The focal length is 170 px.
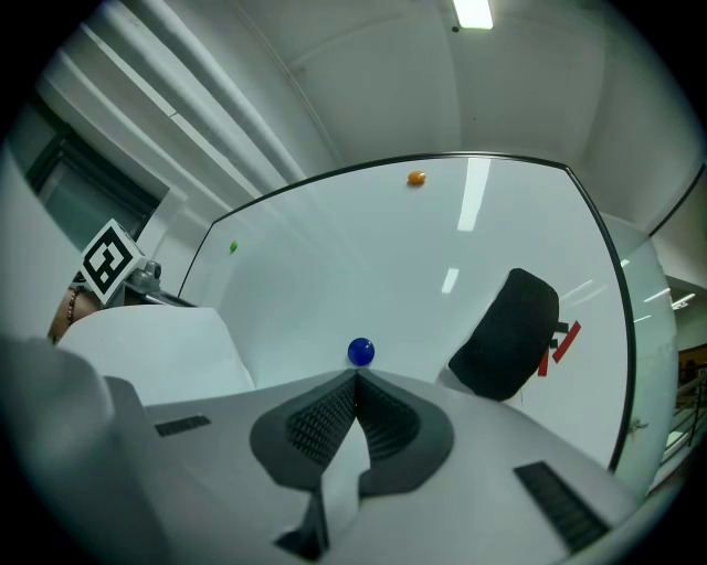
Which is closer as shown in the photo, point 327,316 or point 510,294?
point 510,294

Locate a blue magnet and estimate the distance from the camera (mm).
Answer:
[361, 351], 162 mm

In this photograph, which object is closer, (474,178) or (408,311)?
(408,311)

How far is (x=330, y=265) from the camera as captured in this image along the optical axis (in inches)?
9.15

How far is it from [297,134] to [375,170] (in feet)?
4.952

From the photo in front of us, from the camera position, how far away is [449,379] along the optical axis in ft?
0.424

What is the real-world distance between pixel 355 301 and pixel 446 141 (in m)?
1.996

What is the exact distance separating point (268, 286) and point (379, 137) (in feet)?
6.533

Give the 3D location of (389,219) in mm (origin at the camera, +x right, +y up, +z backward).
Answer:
(48, 93, -228)

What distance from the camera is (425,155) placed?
10.24 inches

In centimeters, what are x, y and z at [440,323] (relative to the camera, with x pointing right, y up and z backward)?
(8.3, -3.9, -15.2)

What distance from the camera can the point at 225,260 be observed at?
38.8cm

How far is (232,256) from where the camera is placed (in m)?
0.376

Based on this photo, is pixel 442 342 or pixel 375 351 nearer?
pixel 442 342

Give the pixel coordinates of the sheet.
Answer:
(166, 347)

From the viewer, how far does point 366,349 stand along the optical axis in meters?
0.162

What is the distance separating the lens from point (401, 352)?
0.509 ft

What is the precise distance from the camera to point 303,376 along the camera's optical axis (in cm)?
18.1

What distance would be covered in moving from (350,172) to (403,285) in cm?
28.3
